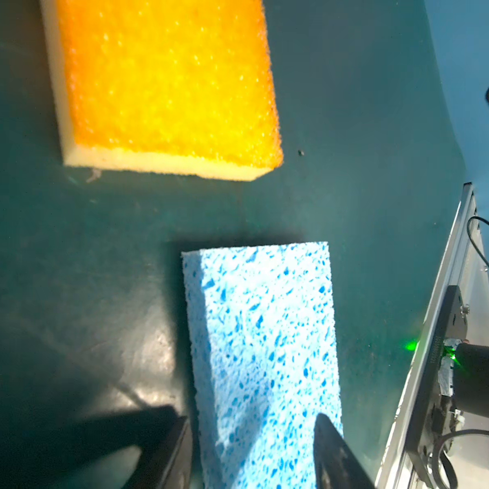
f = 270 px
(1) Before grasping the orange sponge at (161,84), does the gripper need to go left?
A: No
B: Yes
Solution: B
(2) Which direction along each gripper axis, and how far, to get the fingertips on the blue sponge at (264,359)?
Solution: 0.6 cm right; 1.1 cm up; 1.8 cm forward.
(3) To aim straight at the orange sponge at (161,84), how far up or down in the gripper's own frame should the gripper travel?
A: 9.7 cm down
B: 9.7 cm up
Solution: B
